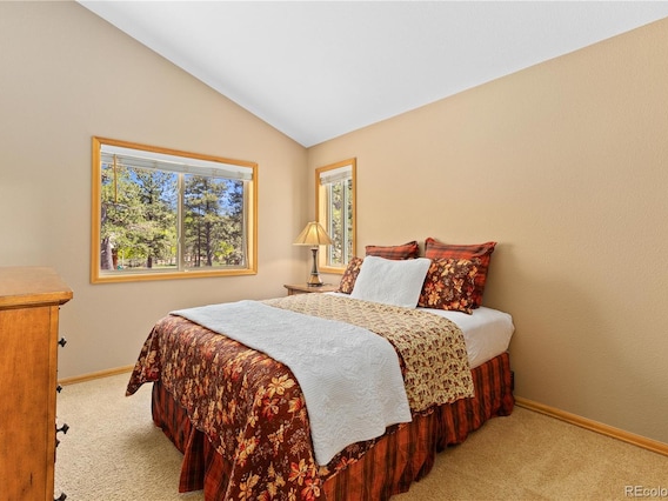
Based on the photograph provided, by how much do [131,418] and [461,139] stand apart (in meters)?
3.13

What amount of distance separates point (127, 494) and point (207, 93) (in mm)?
3348

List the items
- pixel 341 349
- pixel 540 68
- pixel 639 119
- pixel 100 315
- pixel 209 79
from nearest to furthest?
pixel 341 349
pixel 639 119
pixel 540 68
pixel 100 315
pixel 209 79

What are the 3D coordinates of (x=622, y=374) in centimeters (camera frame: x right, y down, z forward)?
(169, 73, 213)

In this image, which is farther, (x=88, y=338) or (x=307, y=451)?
(x=88, y=338)

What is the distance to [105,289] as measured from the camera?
3.00m

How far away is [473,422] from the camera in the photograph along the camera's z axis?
2143 mm

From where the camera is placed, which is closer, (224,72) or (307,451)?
(307,451)

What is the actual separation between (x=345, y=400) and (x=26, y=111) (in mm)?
3159

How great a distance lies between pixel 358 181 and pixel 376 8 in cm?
169

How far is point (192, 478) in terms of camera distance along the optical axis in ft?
5.23

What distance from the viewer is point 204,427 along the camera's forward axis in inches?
60.8

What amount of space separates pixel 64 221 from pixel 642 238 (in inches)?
157

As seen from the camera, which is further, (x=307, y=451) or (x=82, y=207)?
(x=82, y=207)

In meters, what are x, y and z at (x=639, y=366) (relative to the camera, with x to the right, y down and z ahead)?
(1.74, 0.66, 2.07)

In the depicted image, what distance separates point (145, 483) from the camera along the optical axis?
1.65m

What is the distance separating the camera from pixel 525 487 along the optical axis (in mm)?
1663

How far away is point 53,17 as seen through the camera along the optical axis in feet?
8.98

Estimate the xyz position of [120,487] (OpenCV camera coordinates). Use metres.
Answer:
(-0.99, 1.10, 1.62)

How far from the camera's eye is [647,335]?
2049 millimetres

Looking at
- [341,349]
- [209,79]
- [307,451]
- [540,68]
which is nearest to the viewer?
[307,451]

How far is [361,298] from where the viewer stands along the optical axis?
277 cm

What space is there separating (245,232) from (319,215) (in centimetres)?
90
